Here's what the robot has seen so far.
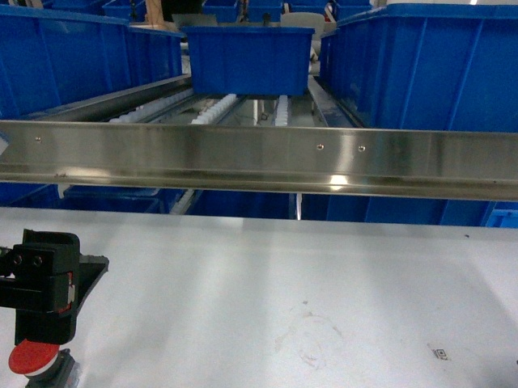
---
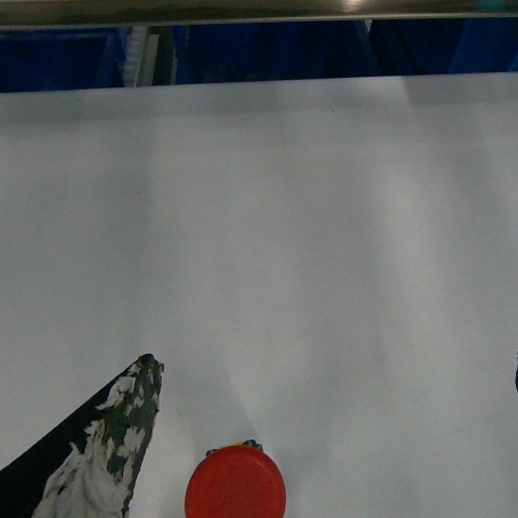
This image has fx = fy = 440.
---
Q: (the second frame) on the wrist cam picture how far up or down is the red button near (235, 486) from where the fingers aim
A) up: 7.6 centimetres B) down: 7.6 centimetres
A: B
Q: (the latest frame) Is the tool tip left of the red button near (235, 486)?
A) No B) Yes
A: A
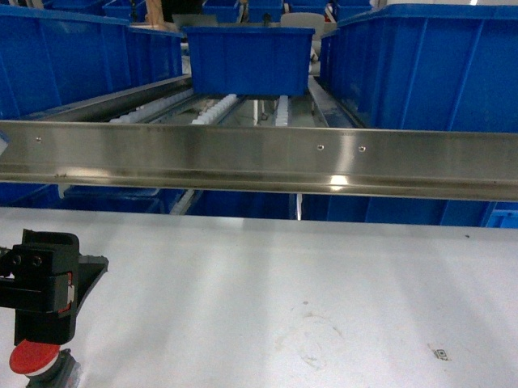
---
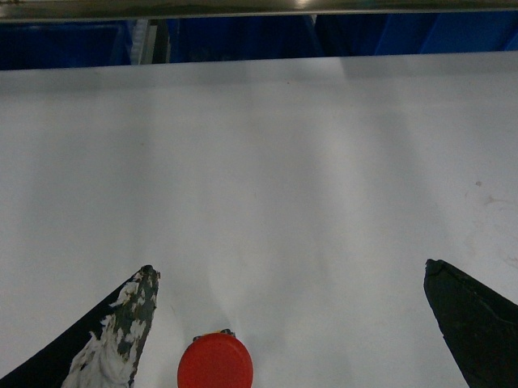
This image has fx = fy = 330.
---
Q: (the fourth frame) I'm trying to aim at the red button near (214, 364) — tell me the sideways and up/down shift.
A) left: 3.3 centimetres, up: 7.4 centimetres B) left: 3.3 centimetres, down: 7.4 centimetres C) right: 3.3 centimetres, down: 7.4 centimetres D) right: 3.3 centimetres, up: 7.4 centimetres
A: B
